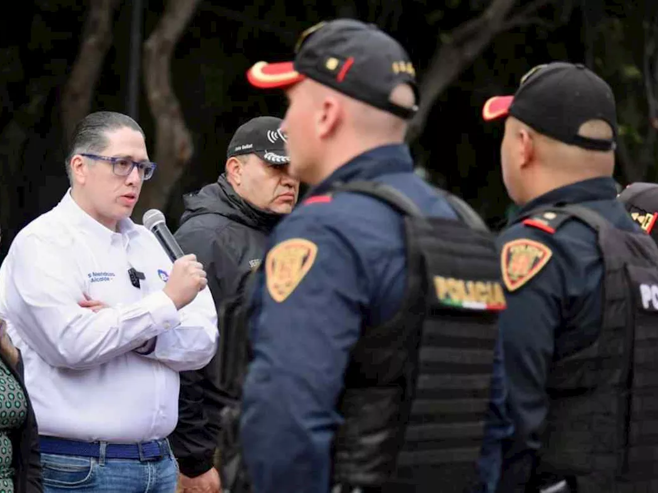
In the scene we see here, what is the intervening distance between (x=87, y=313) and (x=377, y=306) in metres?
1.90

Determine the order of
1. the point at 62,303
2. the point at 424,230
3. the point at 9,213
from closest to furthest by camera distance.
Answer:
the point at 424,230 → the point at 62,303 → the point at 9,213

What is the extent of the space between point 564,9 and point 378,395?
1464 centimetres

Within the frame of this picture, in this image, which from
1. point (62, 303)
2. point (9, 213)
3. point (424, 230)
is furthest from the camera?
point (9, 213)

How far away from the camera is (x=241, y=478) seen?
10.7 ft

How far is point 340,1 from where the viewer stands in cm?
1727

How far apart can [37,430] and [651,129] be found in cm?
1303

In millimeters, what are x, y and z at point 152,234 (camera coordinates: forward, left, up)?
(5502, 680, 47)

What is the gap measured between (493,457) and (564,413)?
0.35m

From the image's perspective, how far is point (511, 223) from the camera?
4.20 metres

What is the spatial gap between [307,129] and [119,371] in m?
1.88

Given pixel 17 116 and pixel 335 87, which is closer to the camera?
pixel 335 87

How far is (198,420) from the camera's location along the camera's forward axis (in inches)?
231

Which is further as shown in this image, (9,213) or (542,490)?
(9,213)

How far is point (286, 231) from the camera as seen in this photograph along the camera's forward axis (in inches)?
131

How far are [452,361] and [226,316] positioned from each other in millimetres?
609

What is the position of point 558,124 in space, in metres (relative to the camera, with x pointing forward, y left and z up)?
(4.06, -0.65, 0.34)

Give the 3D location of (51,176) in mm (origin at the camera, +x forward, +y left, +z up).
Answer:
(16125, 3140, 796)

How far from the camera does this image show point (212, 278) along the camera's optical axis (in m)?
5.94

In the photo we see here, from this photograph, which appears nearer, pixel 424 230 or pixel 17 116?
pixel 424 230

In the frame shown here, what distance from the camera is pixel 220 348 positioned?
359 cm

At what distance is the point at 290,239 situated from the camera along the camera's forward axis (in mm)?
3294

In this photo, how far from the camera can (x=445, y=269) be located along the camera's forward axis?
332 cm
